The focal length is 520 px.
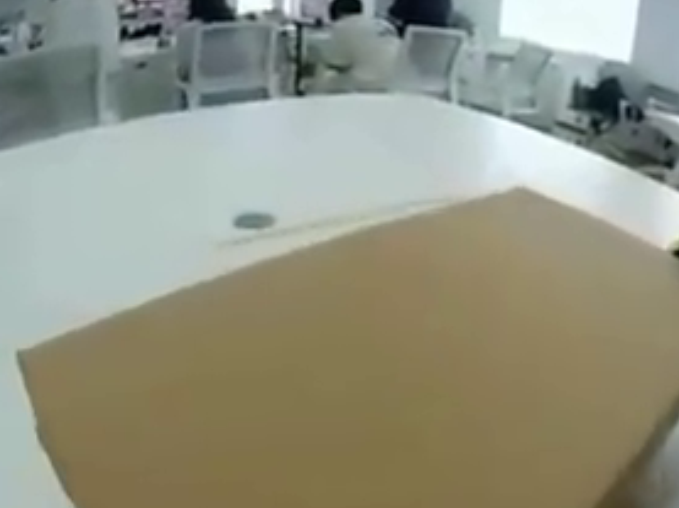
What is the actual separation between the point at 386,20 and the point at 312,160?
112.99 inches

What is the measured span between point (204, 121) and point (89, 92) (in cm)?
100.7

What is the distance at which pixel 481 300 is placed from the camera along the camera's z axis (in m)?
0.188

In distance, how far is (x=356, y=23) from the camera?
10.019ft

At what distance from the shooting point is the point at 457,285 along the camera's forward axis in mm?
196

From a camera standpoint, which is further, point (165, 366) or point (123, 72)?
point (123, 72)

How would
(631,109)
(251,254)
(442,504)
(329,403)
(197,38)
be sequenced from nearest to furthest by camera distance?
(442,504) < (329,403) < (251,254) < (197,38) < (631,109)

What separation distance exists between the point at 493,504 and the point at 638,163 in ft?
14.609

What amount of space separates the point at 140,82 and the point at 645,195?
2.667 m

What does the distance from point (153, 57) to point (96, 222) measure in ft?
8.515

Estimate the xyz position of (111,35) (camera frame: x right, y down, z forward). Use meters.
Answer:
(-1.126, -1.173, 2.327)

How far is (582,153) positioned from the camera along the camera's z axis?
85.5cm

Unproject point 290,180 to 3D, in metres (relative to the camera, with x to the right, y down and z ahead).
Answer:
(-0.054, -0.083, 0.577)

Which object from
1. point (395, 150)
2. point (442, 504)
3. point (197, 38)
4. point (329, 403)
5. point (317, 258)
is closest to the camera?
point (442, 504)

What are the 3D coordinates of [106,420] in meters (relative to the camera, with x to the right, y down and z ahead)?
(-0.064, 0.043, 0.126)

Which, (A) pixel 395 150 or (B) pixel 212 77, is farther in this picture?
(B) pixel 212 77

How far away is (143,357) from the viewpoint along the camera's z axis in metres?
0.151

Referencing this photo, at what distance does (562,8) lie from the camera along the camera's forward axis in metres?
4.624

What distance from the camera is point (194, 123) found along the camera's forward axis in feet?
2.780

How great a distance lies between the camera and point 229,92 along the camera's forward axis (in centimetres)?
270.6

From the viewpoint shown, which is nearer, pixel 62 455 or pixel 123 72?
pixel 62 455

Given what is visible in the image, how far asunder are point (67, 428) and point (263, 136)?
26.81 inches

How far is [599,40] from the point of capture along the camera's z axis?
14.431 ft
